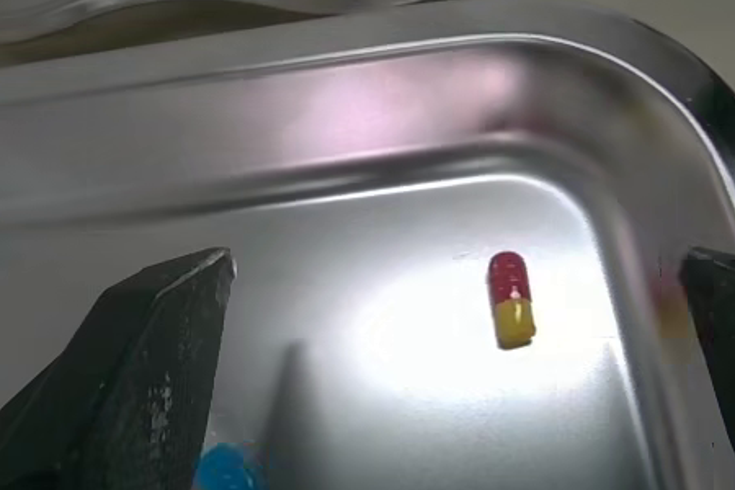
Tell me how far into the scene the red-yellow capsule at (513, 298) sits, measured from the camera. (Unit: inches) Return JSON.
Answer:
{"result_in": 5.0}
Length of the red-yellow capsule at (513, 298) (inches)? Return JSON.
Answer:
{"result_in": 0.8}
